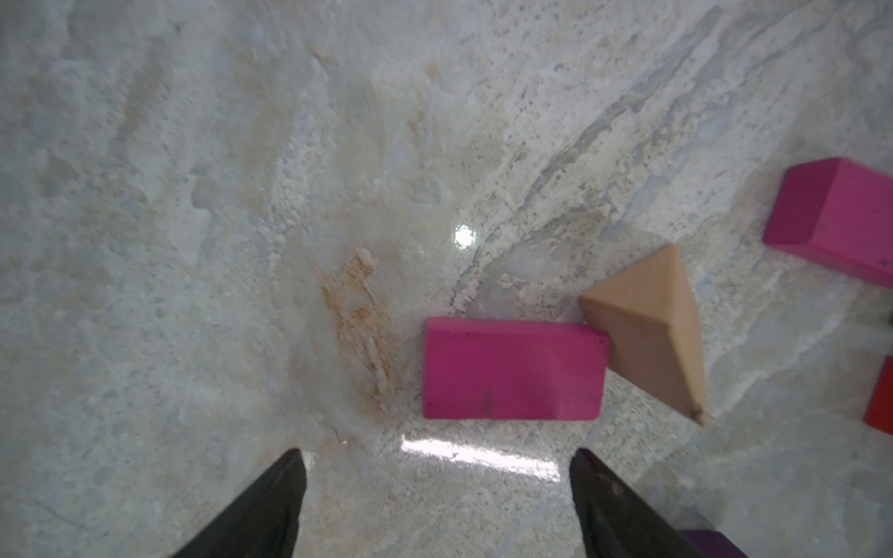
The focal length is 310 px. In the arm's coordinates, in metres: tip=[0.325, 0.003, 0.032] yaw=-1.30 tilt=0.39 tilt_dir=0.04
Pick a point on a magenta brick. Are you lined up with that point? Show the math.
Magenta brick: at (503, 370)
Where the gripper would land: (435, 424)
Gap right in the image ~ 0.020 m
Gap up in the image ~ 0.024 m
Image right, in the arm's axes = (cos(yaw), sin(yaw)) = (cos(-1.30), sin(-1.30)) = (0.267, -0.964)
Image up, in the arm's axes = (-sin(yaw), cos(yaw)) = (0.964, 0.267)
Move = gap right * image right + gap up * image up = 0.020 * (0.267, -0.964) + 0.024 * (0.964, 0.267) = (0.028, -0.013) m
Goal = tip + move = (0.325, 0.003) + (0.028, -0.013) = (0.353, -0.010) m
Distance to move = sqrt(0.028**2 + (-0.013)**2) = 0.031 m
Lined up (within 0.02 m)? 0.031 >= 0.02, so no
